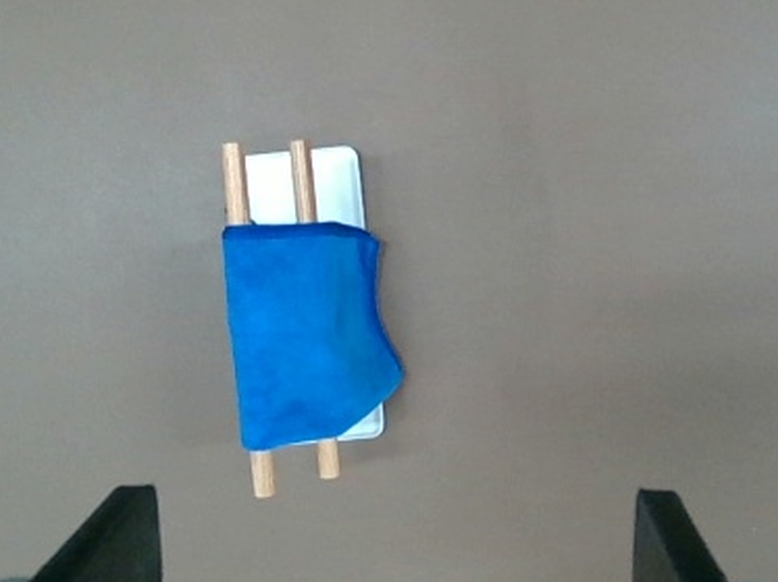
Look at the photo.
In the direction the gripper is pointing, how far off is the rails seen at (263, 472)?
375 mm
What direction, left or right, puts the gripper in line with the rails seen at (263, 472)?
left
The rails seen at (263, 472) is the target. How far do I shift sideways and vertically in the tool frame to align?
left: 116 mm, down: 135 mm
